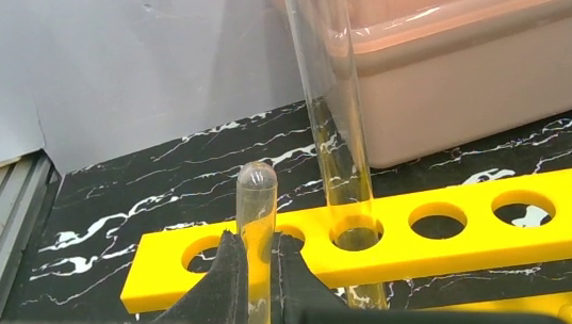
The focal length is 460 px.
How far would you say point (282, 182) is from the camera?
0.384 m

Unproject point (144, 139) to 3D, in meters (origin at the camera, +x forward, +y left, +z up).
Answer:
(0.543, 0.168, 0.027)

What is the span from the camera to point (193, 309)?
0.083 m

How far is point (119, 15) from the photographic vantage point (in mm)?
475

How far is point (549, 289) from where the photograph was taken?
0.250 metres

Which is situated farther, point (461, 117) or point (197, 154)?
point (197, 154)

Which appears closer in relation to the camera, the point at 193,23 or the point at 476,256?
the point at 476,256

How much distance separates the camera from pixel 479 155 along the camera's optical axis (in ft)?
1.179

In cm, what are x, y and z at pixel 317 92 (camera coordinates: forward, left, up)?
(15.2, -1.0, 2.3)

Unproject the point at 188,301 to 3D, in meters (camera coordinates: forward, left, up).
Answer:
(0.088, 0.019, -0.027)

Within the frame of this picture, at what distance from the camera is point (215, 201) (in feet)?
1.251

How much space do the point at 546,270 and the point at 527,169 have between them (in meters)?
0.096

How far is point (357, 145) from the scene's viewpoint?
163mm

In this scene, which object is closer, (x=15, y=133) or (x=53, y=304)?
(x=53, y=304)

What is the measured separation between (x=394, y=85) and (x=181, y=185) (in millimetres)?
207

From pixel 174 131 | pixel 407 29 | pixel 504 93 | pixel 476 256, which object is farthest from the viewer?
pixel 174 131

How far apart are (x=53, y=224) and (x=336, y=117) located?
0.343m

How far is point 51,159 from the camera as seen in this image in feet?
1.742

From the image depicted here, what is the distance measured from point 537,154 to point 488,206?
19.9cm

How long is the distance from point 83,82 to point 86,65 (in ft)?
0.066

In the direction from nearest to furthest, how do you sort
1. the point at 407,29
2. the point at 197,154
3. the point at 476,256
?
the point at 476,256 < the point at 407,29 < the point at 197,154

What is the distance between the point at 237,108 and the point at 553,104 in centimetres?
32.3

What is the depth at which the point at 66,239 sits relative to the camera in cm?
38.2
